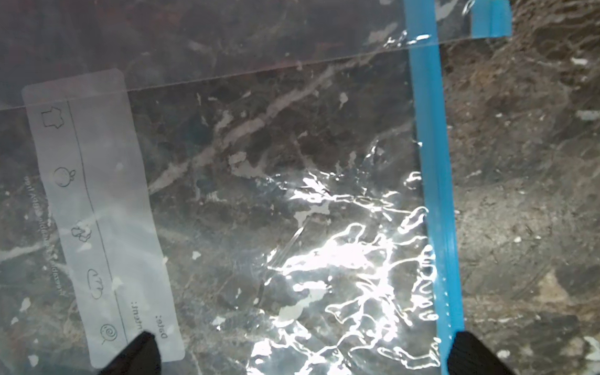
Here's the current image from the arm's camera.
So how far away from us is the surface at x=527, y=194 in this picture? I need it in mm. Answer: ~150 mm.
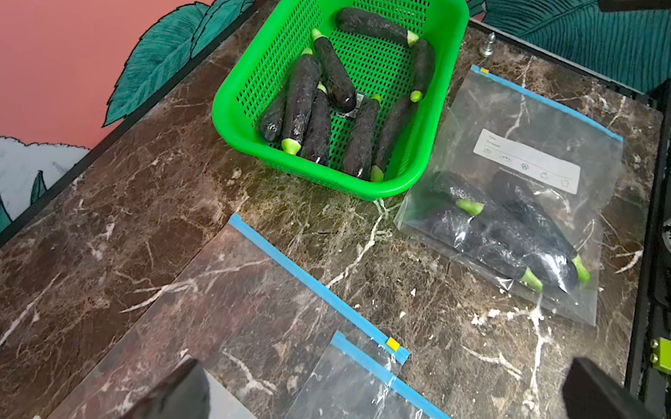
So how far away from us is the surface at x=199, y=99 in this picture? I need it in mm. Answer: ~581 mm.
